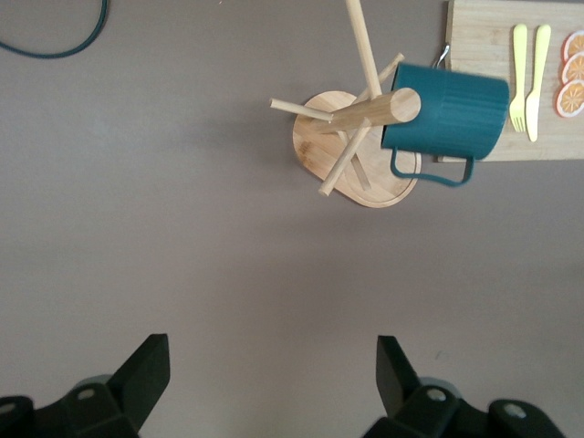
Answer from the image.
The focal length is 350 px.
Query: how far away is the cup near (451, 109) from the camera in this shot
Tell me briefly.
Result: Somewhere near 0.285 m.
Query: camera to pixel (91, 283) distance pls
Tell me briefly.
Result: Roughly 0.527 m.
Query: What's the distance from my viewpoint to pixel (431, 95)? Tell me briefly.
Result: It's about 0.283 m away.
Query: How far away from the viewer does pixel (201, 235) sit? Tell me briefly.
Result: Looks like 0.540 m.
